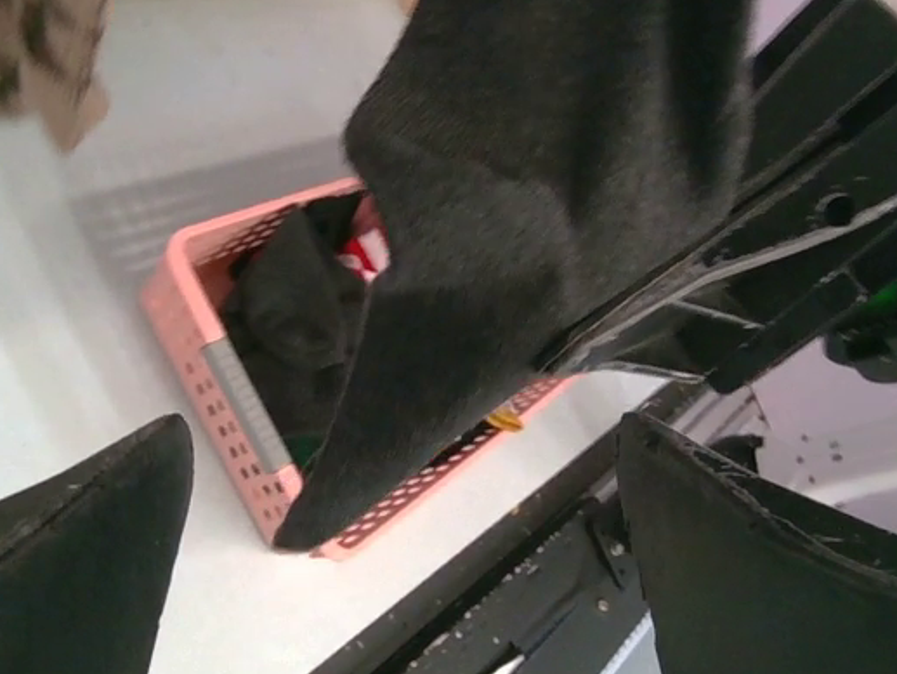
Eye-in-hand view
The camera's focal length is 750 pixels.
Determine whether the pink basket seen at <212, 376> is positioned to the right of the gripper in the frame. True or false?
False
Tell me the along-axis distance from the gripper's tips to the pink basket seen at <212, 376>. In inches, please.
7.2 in
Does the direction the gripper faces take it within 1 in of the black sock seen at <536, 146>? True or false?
False
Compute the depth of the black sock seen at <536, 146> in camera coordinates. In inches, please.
6.4 in
